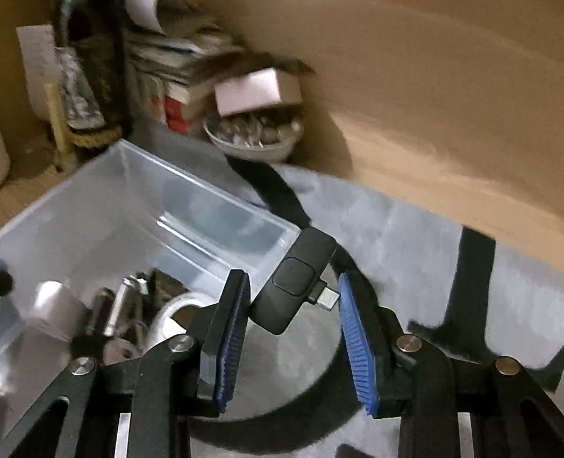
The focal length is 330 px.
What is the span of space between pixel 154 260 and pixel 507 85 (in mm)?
368

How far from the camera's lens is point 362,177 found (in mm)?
395

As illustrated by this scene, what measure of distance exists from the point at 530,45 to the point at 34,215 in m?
0.443

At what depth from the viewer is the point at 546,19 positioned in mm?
187

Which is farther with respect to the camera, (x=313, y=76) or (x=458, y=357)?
(x=313, y=76)

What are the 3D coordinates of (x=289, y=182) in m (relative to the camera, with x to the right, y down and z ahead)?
(0.008, -0.047, 0.333)

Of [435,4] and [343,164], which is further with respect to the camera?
[343,164]

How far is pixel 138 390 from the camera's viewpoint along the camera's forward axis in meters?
0.062

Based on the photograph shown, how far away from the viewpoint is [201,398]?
0.223 feet

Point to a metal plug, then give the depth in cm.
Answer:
[328,298], 12.6 cm

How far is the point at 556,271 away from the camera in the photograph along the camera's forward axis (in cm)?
26.6

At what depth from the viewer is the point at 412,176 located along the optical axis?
1.199 feet

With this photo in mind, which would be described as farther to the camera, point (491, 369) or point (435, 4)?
point (435, 4)

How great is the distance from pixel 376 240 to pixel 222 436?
0.695 ft

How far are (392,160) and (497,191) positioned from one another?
13.2cm

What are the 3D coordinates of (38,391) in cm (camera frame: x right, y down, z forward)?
(-16.9, 11.7, 16.4)

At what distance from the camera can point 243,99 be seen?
31.7cm

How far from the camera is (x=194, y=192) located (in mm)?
225
